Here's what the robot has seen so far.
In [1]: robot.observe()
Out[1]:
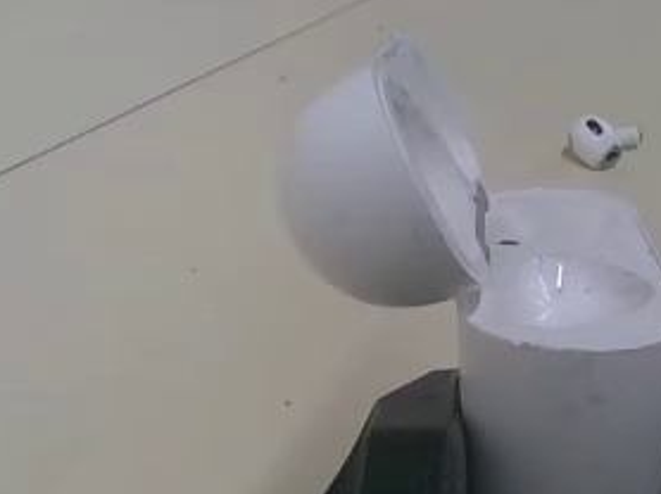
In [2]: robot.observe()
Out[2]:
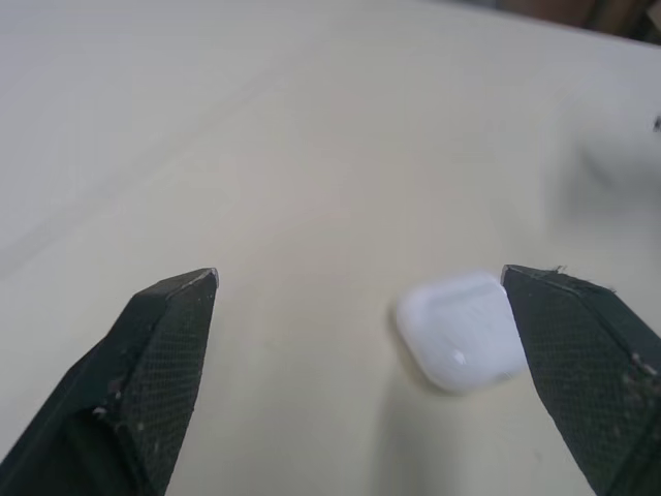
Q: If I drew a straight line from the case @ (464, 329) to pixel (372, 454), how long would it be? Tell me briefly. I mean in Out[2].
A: Roughly 52 millimeters.
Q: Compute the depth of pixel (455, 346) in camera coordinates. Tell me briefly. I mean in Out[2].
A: Somewhere near 136 millimeters.
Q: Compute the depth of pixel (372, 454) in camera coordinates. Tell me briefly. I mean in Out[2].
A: Depth: 114 millimeters.
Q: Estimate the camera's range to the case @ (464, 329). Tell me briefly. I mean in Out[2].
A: It's 140 millimeters away.
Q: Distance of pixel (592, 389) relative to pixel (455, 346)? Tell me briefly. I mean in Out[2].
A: Just about 71 millimeters.
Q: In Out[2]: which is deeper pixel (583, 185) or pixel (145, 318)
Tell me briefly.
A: I'd go with pixel (583, 185).
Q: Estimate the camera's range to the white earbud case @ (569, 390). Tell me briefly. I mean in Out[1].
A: It's about 72 millimeters away.
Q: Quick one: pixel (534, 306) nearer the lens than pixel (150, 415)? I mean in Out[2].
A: No
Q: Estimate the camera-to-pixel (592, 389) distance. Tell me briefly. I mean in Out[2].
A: Estimated at 66 millimeters.
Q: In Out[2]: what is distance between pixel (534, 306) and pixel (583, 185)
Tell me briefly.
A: roughly 160 millimeters
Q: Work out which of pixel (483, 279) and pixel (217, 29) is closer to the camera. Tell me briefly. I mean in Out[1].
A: Closer: pixel (483, 279)
